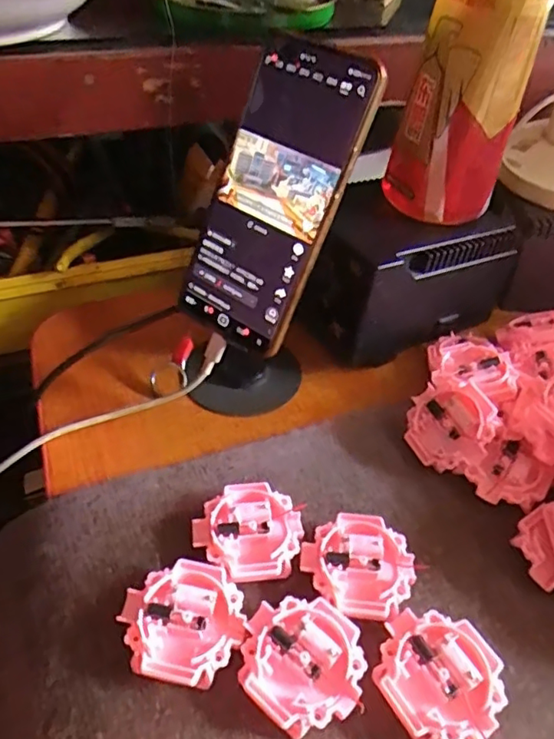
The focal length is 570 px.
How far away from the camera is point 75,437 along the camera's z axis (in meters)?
0.353

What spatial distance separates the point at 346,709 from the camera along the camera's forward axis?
0.240 metres

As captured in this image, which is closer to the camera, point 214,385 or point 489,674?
point 489,674

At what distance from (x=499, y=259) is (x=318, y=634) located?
0.939 feet

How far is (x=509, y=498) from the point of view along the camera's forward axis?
0.320 metres

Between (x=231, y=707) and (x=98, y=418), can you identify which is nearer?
(x=231, y=707)

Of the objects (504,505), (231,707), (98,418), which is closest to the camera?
(231,707)

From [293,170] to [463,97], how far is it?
4.85 inches

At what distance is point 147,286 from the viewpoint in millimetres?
489

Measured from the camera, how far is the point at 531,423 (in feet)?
1.086

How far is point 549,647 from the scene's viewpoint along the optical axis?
0.270 m

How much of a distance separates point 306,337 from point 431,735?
236 mm

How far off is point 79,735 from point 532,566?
0.226 metres

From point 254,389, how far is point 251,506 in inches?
4.31

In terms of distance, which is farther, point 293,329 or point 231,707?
point 293,329

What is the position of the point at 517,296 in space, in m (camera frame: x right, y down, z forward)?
(0.195, -0.059, 0.461)

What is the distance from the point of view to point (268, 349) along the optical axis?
33.2cm

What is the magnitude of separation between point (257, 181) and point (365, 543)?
0.206 meters

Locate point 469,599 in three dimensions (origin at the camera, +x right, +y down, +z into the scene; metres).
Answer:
(0.097, 0.116, 0.287)

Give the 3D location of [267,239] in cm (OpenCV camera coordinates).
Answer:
(-0.5, -7.4, 32.4)

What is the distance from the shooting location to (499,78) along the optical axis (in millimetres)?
338

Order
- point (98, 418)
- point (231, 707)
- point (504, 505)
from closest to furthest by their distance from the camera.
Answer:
point (231, 707) → point (504, 505) → point (98, 418)

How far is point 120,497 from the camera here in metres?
0.311
